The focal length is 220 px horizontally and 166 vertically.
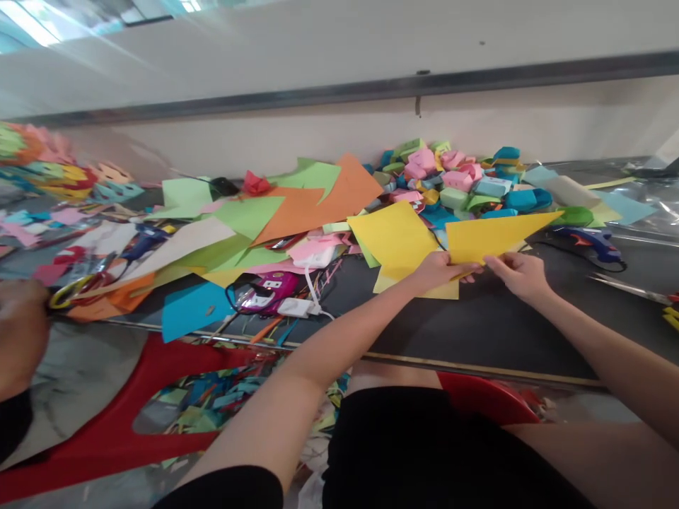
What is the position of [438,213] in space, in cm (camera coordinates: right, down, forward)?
(23.3, -12.9, 49.1)

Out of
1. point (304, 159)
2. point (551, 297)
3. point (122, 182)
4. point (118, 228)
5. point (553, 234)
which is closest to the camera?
point (551, 297)

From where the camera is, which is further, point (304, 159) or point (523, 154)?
point (304, 159)

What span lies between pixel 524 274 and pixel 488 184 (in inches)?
10.76

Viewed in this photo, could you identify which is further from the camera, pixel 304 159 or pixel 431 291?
pixel 304 159

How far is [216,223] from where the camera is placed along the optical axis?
68.4 cm

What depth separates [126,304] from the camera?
57.9 cm

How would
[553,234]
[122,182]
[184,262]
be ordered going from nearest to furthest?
[553,234] → [184,262] → [122,182]

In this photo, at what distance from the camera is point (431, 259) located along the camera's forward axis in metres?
0.345

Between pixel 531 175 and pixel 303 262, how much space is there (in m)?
0.644

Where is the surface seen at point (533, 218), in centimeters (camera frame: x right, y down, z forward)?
(25.4, -6.4, 24.4)

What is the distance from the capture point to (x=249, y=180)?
722 millimetres

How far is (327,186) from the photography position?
0.628 m

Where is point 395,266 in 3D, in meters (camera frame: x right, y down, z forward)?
(0.112, 0.031, 0.427)

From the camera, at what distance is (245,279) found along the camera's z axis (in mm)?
530

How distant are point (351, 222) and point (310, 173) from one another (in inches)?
13.25

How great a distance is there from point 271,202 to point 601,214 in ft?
2.602

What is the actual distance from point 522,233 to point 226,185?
83.6 cm

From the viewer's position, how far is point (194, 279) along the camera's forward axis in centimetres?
57.5

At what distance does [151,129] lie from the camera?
79.7 cm

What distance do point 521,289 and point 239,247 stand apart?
57.4 cm

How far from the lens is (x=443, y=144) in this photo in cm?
52.2

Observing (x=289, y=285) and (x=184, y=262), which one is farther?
(x=184, y=262)
